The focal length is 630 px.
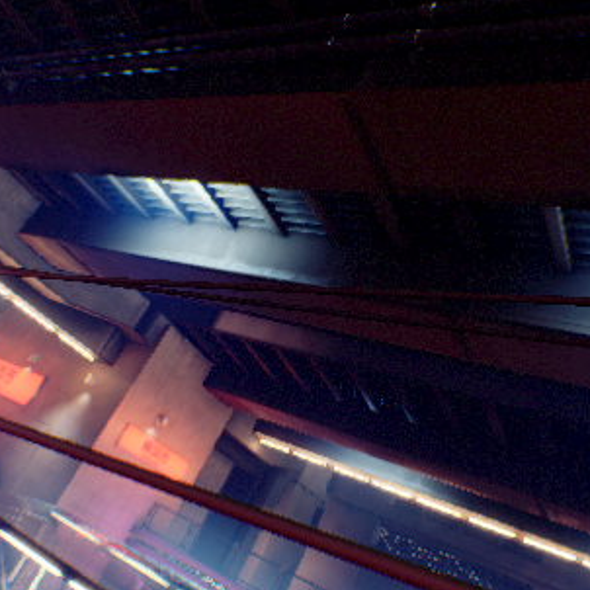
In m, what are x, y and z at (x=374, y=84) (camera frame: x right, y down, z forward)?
(1.08, -2.81, 8.42)

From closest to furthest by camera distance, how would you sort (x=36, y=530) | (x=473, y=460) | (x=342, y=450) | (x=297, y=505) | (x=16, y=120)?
(x=16, y=120), (x=473, y=460), (x=36, y=530), (x=342, y=450), (x=297, y=505)

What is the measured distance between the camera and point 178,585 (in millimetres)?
13192

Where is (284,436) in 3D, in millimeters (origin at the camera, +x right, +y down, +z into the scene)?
(-500, 7481, 32762)

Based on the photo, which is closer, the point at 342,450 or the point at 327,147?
the point at 327,147

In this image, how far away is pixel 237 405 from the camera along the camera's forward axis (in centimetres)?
3019

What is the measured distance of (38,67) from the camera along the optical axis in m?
14.8

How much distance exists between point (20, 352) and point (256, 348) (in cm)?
1323

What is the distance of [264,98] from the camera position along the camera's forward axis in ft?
31.6

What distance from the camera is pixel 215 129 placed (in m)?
11.0

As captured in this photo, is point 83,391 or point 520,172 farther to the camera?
point 83,391

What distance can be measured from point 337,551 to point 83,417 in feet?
91.2

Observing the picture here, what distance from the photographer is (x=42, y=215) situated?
22.5 meters

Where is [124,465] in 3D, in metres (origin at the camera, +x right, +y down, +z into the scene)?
(-0.44, 0.45, 1.64)

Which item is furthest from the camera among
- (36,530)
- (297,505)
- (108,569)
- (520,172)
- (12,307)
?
(297,505)

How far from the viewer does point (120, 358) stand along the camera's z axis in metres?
28.2

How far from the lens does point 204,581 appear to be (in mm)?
17030

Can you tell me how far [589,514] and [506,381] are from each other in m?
4.97

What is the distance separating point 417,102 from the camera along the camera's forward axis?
26.8 feet

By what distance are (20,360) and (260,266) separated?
20663 mm

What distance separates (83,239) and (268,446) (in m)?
19.0

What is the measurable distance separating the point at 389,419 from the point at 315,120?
1700cm

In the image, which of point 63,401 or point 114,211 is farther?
point 63,401
